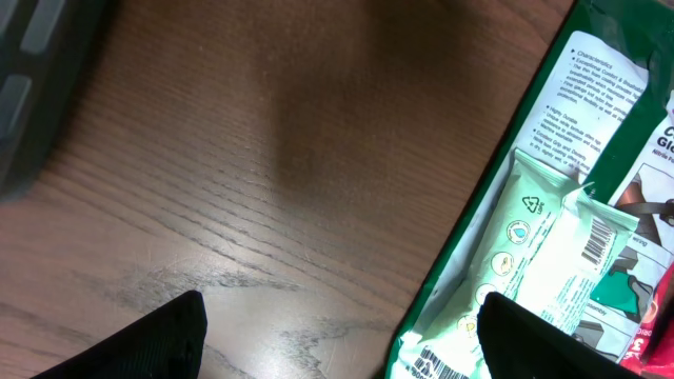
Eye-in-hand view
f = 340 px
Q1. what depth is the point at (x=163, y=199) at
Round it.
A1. Roughly 19 cm

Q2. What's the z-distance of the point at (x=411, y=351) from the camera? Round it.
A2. Roughly 21 cm

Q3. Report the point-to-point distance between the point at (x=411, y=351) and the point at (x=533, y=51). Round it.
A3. Roughly 19 cm

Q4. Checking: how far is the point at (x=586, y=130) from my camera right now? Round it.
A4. Roughly 20 cm

